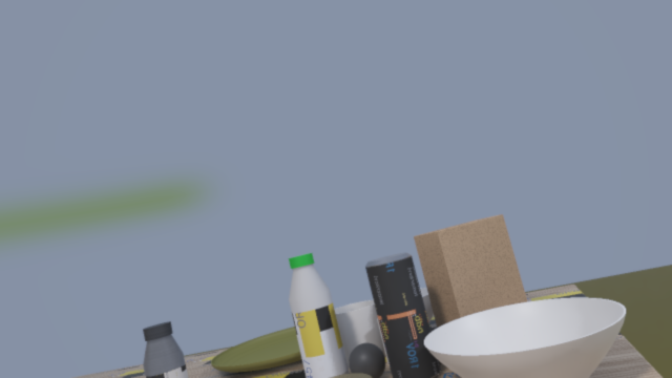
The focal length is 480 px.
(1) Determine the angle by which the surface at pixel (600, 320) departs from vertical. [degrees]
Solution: 38°
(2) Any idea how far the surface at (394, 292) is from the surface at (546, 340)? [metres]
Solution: 0.155 metres
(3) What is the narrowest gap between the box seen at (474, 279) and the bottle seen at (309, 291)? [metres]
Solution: 0.117 metres
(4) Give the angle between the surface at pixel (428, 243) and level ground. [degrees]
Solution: 90°
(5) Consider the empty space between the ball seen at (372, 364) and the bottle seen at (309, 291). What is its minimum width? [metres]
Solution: 0.007 metres
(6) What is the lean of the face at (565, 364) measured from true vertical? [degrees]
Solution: 39°
